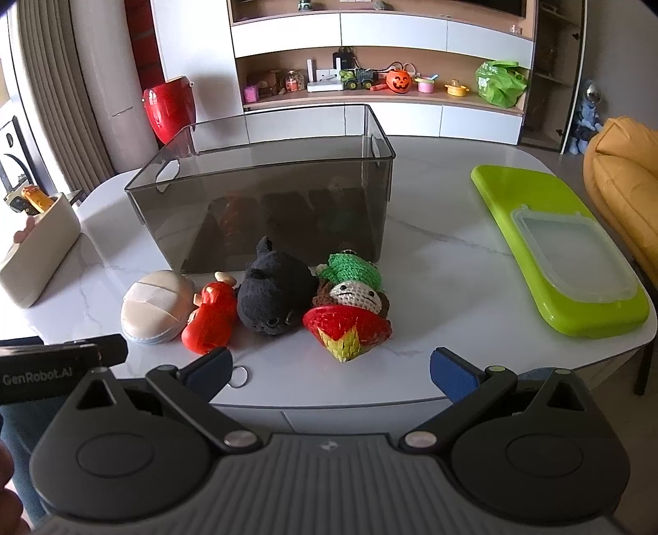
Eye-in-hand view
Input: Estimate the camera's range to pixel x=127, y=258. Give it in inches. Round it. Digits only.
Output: 18
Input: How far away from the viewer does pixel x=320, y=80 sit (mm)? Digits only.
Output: 1712
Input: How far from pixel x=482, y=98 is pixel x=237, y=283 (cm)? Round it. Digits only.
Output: 209
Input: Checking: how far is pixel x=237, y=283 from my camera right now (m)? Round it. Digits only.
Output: 0.39
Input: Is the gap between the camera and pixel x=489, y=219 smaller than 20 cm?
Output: no
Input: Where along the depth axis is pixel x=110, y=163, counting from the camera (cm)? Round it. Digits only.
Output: 156
